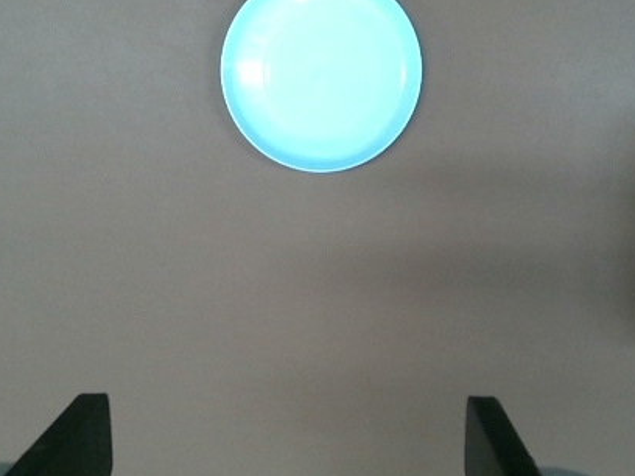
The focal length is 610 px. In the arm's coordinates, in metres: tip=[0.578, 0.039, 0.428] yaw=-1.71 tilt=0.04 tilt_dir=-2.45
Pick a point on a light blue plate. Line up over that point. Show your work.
Light blue plate: at (322, 52)
Spot straight below the gripper: (302, 215)
Error right in the picture ≈ 0.023 m
Error up in the picture ≈ 0.156 m
Picture right, in the arm's axes = (cos(yaw), sin(yaw)) = (cos(-1.71), sin(-1.71)) = (-0.139, -0.990)
Picture up, in the arm's axes = (-sin(yaw), cos(yaw)) = (0.990, -0.139)
Move = error right × picture right + error up × picture up = 0.023 × (-0.139, -0.990) + 0.156 × (0.990, -0.139) = (0.151, -0.044) m
New position = tip + move = (0.578, 0.039) + (0.151, -0.044) = (0.729, -0.005) m
Distance to move = √(0.151² + (-0.044)²) = 0.157 m
Lined up to begin with (within 0.02 m)? 0.157 ≥ 0.02, so no
